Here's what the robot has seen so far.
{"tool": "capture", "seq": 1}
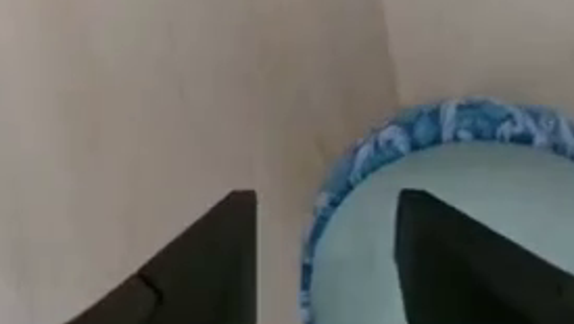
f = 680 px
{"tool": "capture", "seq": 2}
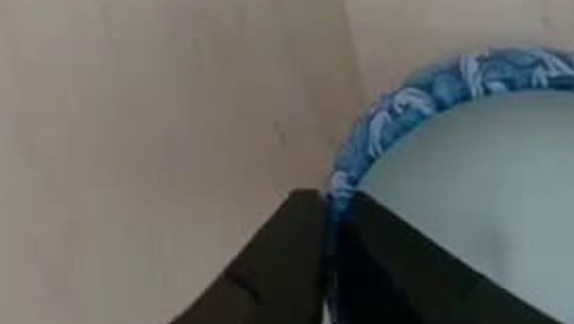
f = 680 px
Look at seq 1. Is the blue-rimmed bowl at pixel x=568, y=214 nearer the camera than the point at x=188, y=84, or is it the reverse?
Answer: The blue-rimmed bowl at pixel x=568, y=214.
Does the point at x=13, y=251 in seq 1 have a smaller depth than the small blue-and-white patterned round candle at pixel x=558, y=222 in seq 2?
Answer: No.
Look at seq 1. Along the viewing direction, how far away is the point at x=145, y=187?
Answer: About 0.16 m.
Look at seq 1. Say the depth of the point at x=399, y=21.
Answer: About 0.14 m.
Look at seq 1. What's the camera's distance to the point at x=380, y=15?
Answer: About 0.14 m.
